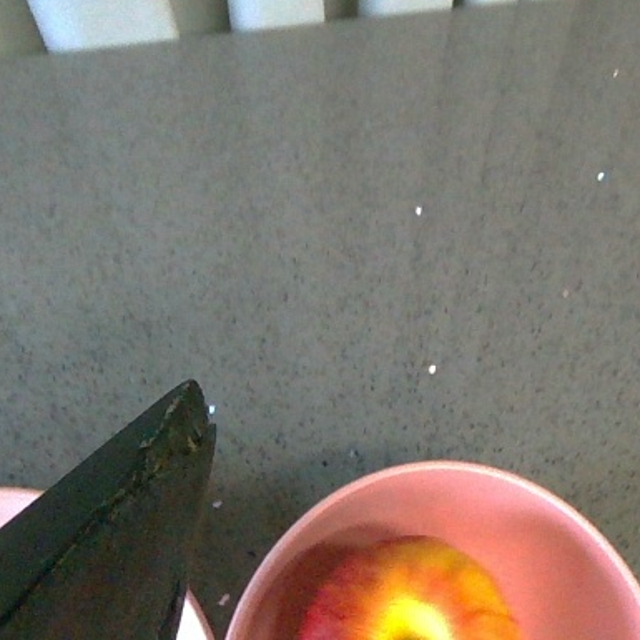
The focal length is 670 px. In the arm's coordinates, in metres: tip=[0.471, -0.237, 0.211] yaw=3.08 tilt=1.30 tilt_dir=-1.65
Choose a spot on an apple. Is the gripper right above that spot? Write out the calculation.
Apple: at (403, 589)
Spot straight below the gripper: (397, 620)
Offset right in the picture: about 0.002 m
Offset up in the picture: about 0.008 m
Picture right, in the arm's axes = (cos(yaw), sin(yaw)) = (cos(3.08), sin(3.08)) = (-0.998, 0.062)
Picture up, in the arm's axes = (-sin(yaw), cos(yaw)) = (-0.062, -0.998)
Move = offset right * picture right + offset up * picture up = 0.002 * (-0.998, 0.062) + 0.008 * (-0.062, -0.998) = (-0.002, -0.008) m
Target = tip + move = (0.471, -0.237) + (-0.002, -0.008) = (0.469, -0.245) m
Distance to move = sqrt((-0.002)^2 + (-0.008)^2) = 0.008 m
Lined up (within 0.02 m)? 0.008 < 0.02, so yes
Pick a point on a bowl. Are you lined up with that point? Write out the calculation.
Bowl: at (569, 589)
Spot straight below the gripper: (397, 620)
Offset right in the picture: about 0.059 m
Offset up in the picture: about 0.017 m
Picture right, in the arm's axes = (cos(yaw), sin(yaw)) = (cos(3.08), sin(3.08)) = (-0.998, 0.062)
Picture up, in the arm's axes = (-sin(yaw), cos(yaw)) = (-0.062, -0.998)
Move = offset right * picture right + offset up * picture up = 0.059 * (-0.998, 0.062) + 0.017 * (-0.062, -0.998) = (-0.060, -0.013) m
Target = tip + move = (0.471, -0.237) + (-0.060, -0.013) = (0.411, -0.250) m
Distance to move = sqrt((-0.060)^2 + (-0.013)^2) = 0.061 m
Lined up (within 0.02 m)? 0.061 >= 0.02, so no
